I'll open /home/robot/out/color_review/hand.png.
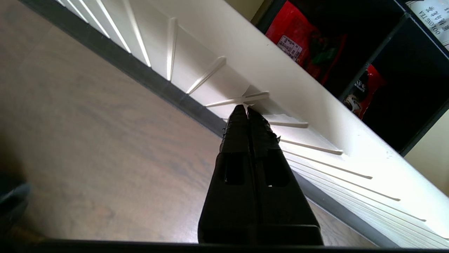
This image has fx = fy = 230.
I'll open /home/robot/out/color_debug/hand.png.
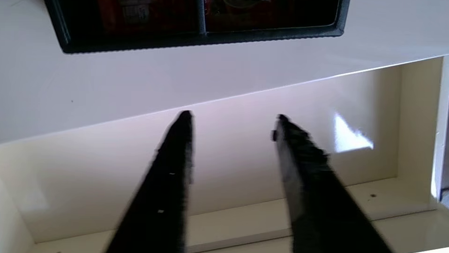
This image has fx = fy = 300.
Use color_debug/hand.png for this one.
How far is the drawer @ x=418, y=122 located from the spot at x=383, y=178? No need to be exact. It comes to 10 centimeters.
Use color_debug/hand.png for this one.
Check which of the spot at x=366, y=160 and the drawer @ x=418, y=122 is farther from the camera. That would be the spot at x=366, y=160.
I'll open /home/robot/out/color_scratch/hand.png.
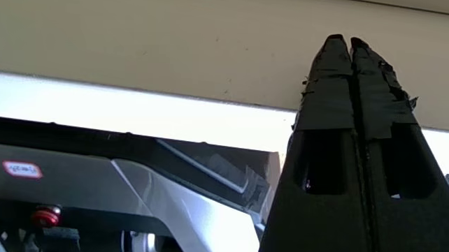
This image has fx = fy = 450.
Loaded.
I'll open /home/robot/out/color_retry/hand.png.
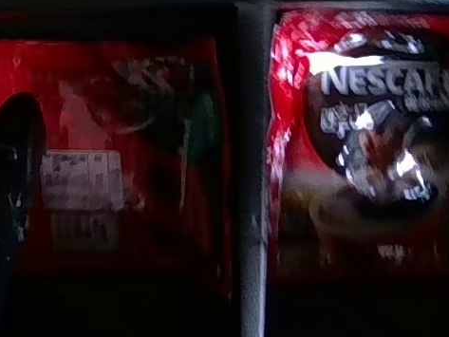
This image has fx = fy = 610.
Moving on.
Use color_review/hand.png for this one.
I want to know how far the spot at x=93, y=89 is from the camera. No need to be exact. Its depth is about 44 centimeters.
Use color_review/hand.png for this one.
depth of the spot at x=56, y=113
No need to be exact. Its depth is about 42 centimeters.
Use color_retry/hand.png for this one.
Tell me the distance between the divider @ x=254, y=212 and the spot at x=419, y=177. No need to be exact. I'd say 7 centimeters.
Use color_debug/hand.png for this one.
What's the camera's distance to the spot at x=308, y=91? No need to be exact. Approximately 37 centimeters.
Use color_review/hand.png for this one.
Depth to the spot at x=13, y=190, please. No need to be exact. About 39 centimeters from the camera.
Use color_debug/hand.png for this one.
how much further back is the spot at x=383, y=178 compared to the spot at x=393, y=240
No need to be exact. 8 centimeters farther.
